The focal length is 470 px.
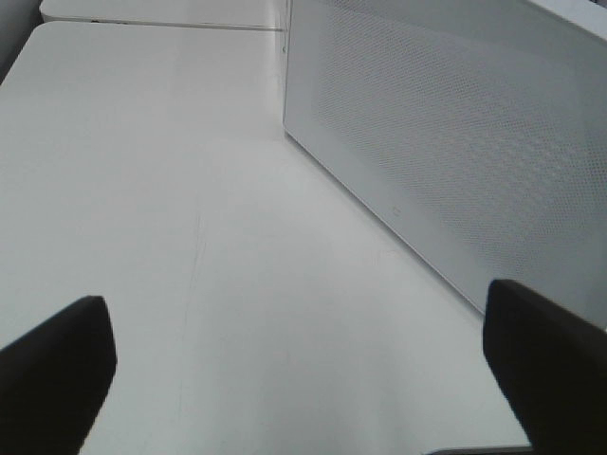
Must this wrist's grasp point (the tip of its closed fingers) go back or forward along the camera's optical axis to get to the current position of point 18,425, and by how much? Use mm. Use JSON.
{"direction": "back", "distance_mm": 38}

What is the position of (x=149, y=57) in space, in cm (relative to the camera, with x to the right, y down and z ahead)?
(-20.1, -19.7, 62.0)

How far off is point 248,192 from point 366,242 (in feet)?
0.425

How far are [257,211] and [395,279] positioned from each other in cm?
14.7

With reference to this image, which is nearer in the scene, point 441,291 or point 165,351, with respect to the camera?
point 165,351

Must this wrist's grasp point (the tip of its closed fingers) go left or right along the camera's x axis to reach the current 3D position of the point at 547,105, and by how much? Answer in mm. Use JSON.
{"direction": "right", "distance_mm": 139}

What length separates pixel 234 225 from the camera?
17.75 inches

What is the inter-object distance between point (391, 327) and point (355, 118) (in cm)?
18.4

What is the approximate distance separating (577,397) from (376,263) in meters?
0.348

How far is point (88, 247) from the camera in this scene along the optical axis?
42.2 cm

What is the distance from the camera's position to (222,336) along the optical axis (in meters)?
0.377

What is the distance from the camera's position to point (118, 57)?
0.613 metres

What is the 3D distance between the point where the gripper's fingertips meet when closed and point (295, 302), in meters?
0.284

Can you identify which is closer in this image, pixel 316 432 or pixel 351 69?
pixel 316 432

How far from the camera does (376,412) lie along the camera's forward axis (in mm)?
347

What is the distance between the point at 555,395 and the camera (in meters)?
0.094

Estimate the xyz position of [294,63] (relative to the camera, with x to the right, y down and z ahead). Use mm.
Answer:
(-7, -140, 458)

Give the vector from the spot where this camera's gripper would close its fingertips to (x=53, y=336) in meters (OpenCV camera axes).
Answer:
(-0.050, -0.005, -0.025)

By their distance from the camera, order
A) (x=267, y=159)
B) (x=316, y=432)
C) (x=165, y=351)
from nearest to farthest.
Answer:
(x=316, y=432), (x=165, y=351), (x=267, y=159)

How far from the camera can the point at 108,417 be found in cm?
33.2

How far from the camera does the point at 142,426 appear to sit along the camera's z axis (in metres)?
0.330

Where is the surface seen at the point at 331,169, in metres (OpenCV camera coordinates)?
(0.031, -0.040, 0.492)

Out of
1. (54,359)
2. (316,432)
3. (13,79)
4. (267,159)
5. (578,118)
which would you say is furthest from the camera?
(13,79)

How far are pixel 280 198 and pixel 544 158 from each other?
0.257 meters

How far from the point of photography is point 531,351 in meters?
0.101

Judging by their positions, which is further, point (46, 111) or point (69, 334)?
point (46, 111)

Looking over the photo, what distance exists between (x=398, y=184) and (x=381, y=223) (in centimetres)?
6.6
